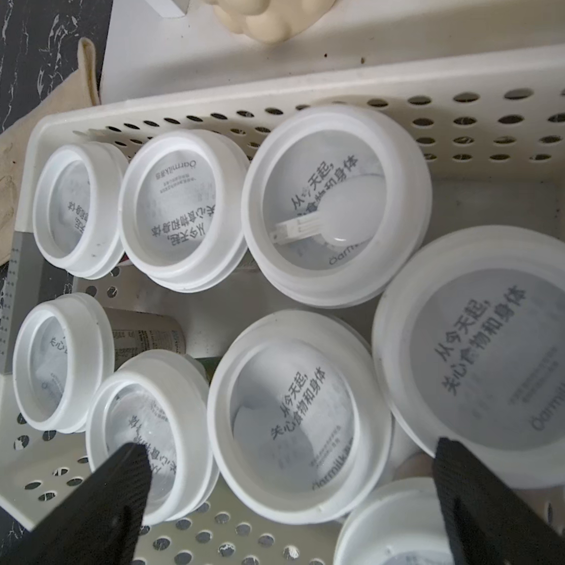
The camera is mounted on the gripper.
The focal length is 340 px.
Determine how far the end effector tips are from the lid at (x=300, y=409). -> approx 3.1 cm
